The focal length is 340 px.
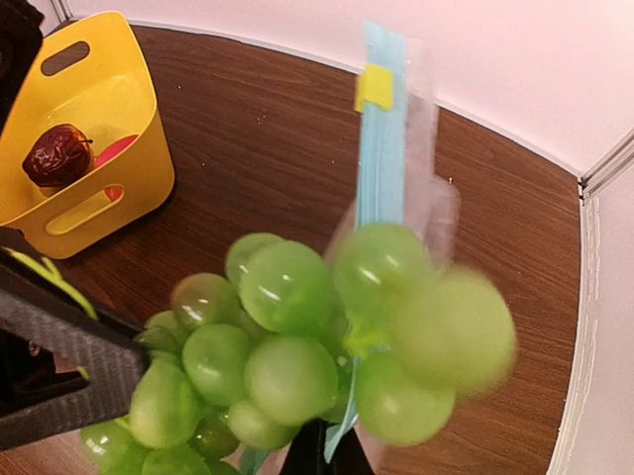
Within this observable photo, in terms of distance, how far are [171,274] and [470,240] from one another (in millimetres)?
319

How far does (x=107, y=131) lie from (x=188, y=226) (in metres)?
0.201

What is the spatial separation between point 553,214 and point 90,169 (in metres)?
0.605

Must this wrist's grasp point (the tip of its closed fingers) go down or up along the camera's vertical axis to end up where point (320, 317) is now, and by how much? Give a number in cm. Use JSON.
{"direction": "up", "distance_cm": 3.7}

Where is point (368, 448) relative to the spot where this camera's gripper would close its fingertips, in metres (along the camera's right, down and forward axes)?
(0.039, 0.135, 0.164)

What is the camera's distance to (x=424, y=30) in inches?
15.10

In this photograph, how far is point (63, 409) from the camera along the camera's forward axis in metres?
0.053

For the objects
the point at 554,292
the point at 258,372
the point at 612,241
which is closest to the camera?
the point at 258,372

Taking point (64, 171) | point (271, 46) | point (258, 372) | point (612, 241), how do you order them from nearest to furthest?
point (258, 372)
point (64, 171)
point (612, 241)
point (271, 46)

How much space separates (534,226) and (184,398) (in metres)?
0.436

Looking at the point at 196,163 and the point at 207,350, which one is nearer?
the point at 207,350

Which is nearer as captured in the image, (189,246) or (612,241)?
(189,246)

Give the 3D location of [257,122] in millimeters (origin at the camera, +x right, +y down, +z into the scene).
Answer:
(-81, -141, 398)

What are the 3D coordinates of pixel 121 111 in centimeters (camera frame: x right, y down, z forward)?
(-27.7, -17.1, 38.5)

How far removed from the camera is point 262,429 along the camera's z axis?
0.217 ft

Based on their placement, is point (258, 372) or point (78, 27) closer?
point (258, 372)

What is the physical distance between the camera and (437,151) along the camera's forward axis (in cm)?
40.5

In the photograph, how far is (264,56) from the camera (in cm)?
45.7

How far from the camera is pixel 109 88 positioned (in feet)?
1.326

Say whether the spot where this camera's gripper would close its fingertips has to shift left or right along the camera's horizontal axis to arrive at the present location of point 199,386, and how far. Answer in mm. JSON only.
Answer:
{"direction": "left", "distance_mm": 28}

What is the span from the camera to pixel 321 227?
0.343m

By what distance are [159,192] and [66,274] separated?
14.5 cm

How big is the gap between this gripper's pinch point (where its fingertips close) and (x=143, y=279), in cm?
27.6

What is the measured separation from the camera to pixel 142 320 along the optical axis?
0.932 feet

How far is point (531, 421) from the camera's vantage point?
270mm

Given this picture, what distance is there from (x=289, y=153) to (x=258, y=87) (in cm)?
12.7

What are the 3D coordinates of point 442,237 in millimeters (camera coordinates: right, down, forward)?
(130, 2, 350)
